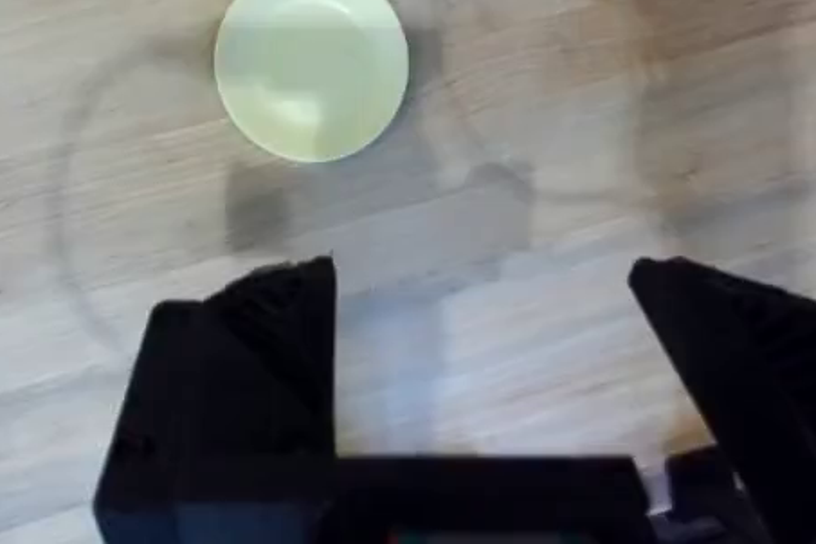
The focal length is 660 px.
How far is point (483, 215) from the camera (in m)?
0.42
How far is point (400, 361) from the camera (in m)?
0.44
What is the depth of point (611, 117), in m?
0.42
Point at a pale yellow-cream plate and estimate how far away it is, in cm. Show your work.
Position in the image: (310, 62)
Edge pixels: (213, 63), (408, 63)
Size in pixels = 408 − 213 = 195 px
True size ≈ 11.6 cm
Distance from the camera = focal length × true size / size in pixels = 660 × 11.6 / 195 = 39.3 cm
